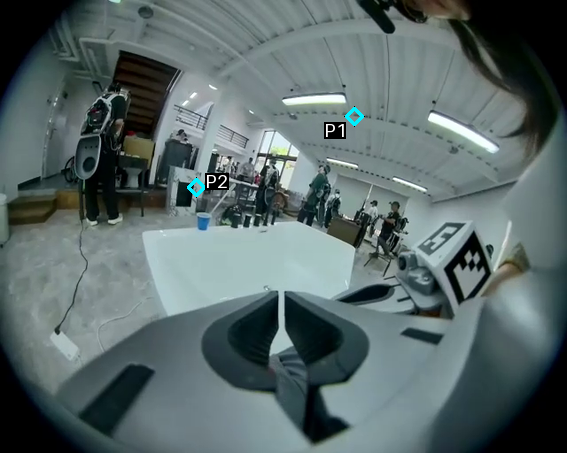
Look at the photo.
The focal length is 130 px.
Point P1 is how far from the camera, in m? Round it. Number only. 2.0
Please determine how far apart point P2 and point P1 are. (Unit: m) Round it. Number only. 3.3
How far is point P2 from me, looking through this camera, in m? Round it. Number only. 2.0
